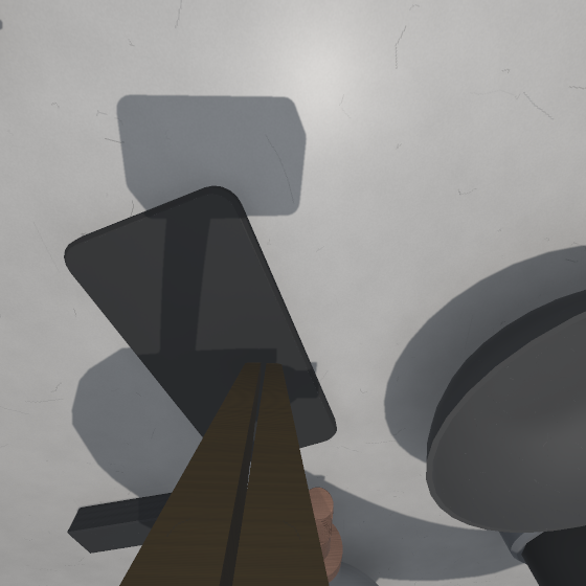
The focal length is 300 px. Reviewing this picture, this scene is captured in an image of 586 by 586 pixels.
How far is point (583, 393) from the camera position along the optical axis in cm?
18.3

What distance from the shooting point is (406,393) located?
180 mm

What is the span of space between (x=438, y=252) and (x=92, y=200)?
14.7 centimetres

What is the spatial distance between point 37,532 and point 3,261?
0.765ft

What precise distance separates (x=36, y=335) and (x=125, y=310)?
54 mm

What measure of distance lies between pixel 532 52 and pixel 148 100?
5.22 inches

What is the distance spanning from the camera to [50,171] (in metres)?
0.113

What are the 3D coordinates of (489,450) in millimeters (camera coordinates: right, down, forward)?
(124, 100, 191)

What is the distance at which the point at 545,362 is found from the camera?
168mm

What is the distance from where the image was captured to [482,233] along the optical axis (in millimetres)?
134

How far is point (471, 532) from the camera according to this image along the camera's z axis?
270mm

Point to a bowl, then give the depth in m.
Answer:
(516, 427), 0.194 m

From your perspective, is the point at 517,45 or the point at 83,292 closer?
the point at 517,45

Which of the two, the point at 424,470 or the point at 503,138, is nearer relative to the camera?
the point at 503,138

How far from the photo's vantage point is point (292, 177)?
11.8 centimetres

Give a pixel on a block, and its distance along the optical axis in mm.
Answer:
[116,523], 203 mm

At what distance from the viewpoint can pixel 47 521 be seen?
22.5 cm

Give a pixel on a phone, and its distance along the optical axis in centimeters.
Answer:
[199,306], 13.4 centimeters

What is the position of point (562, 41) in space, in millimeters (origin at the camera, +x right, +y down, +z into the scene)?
(91, -85, 102)

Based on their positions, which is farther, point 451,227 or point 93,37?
point 451,227

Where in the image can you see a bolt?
(324, 527)
